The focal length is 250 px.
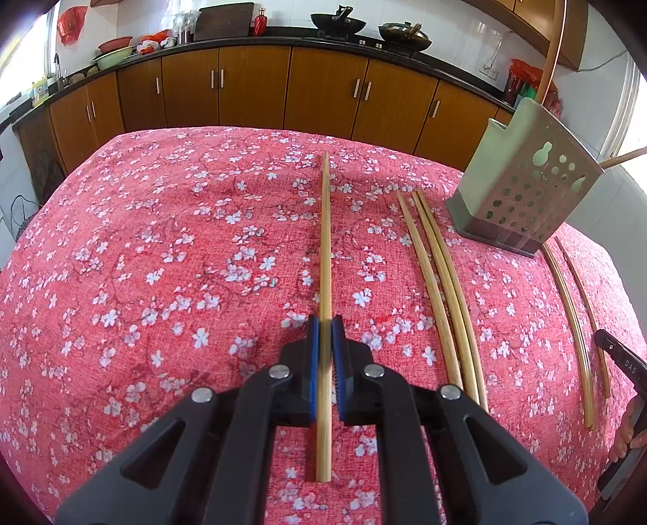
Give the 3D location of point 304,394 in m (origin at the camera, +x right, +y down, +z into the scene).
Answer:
(-0.005, 0.038, 0.065)

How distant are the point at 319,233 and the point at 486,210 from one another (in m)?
0.152

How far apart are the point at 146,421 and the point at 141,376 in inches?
0.95

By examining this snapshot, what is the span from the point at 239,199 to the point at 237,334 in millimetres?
112

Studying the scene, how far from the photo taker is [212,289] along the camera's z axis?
0.134 m

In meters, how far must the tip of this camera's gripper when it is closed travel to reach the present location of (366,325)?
0.026

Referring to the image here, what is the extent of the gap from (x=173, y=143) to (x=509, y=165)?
348 millimetres

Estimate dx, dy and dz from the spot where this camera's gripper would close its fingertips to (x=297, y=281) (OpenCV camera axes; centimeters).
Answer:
(-1.5, -2.4, 1.6)

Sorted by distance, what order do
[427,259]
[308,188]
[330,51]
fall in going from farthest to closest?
1. [330,51]
2. [308,188]
3. [427,259]

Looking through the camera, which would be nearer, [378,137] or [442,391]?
[442,391]

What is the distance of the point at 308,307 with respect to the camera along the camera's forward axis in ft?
0.448

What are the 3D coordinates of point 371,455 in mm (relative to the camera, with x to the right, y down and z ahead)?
(23, 92, 91)

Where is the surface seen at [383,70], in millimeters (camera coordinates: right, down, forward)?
(309, -972, 936)

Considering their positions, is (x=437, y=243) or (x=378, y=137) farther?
(x=378, y=137)

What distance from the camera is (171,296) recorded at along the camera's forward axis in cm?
12.5

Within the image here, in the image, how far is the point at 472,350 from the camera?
0.131 meters

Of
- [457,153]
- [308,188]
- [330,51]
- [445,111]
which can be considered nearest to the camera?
[308,188]

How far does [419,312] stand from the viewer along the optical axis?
14.7 centimetres

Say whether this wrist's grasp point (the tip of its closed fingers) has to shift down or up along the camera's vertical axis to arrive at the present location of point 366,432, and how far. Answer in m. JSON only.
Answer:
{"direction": "down", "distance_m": 0.047}

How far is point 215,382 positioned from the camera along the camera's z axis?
10.2cm

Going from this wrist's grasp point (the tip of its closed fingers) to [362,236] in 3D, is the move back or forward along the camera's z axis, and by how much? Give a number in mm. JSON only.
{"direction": "forward", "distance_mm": 50}

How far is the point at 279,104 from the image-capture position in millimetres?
1115

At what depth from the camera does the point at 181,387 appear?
0.313 ft

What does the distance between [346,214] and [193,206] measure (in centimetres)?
12.2

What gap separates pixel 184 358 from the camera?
10.5 cm

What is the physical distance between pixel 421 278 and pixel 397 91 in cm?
128.8

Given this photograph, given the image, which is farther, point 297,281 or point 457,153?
point 457,153
